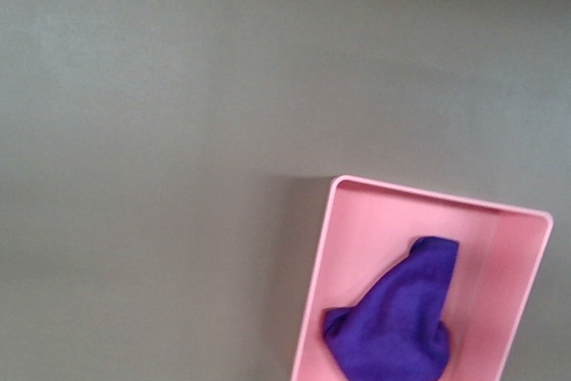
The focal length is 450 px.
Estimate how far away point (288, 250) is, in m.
0.585
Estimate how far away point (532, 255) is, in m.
0.497
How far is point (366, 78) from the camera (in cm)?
52.7
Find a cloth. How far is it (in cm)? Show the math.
Pixel: (388, 341)
Endpoints: (328, 309), (439, 319)
Span in pixels = √((439 - 328)² + (319 - 309)²) = 111 px
True span ≈ 14.7 cm
Depth = focal length · true span / span in pixels = 450 · 14.7 / 111 = 59.6 cm
